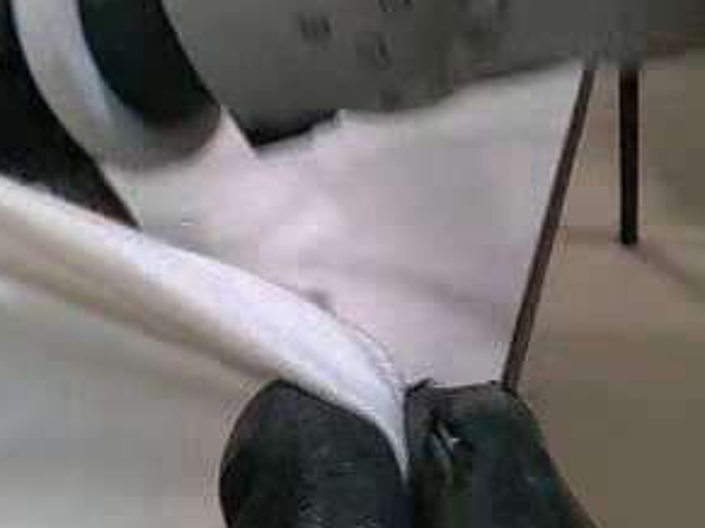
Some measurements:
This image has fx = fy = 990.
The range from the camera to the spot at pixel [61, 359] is 11 cm.
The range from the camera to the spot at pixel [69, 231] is 10 cm.
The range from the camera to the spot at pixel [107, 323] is 10 cm.
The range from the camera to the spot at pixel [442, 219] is 33 cm.
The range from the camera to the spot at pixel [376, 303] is 30 cm.
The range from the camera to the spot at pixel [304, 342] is 9 cm.
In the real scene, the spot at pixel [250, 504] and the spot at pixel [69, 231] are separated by 4 cm, point to point.
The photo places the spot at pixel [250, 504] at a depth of 7 cm.
